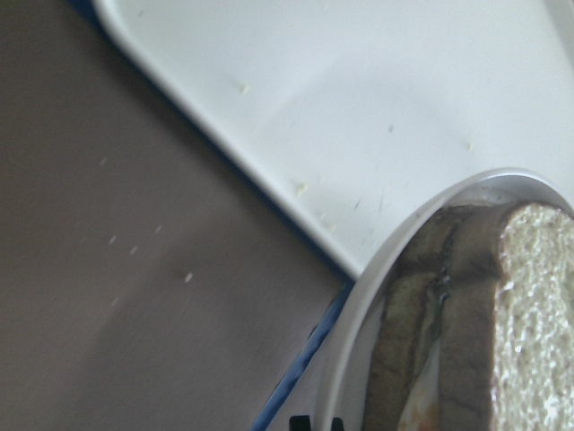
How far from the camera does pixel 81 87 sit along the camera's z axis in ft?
0.542

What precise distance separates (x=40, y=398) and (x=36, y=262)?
0.055m

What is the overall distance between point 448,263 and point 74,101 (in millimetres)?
157

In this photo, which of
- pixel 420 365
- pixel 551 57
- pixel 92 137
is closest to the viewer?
pixel 420 365

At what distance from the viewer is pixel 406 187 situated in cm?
25.7

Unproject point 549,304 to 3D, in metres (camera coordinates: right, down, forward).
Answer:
(0.091, 0.030, 0.144)

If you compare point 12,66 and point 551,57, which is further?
point 551,57

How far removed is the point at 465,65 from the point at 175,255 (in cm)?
22.5

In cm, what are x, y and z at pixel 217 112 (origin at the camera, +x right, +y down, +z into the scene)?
(-3.2, -4.8, 19.2)

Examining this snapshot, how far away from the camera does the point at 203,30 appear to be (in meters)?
0.186

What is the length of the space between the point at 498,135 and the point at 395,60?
109mm

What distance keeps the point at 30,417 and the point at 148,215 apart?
0.092m

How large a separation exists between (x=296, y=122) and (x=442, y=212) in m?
0.087

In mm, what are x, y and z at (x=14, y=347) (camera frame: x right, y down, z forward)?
(-105, 50, 160)

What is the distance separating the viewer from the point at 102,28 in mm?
168

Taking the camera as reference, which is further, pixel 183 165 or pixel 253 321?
pixel 253 321

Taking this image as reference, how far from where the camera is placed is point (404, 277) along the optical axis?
166 mm

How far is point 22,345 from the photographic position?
0.161 metres

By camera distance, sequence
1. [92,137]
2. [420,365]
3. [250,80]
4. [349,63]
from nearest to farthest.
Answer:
[420,365]
[92,137]
[250,80]
[349,63]

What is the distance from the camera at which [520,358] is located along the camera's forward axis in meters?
0.134

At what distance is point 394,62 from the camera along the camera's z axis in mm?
245

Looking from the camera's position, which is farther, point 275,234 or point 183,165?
point 275,234

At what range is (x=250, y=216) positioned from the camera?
207mm
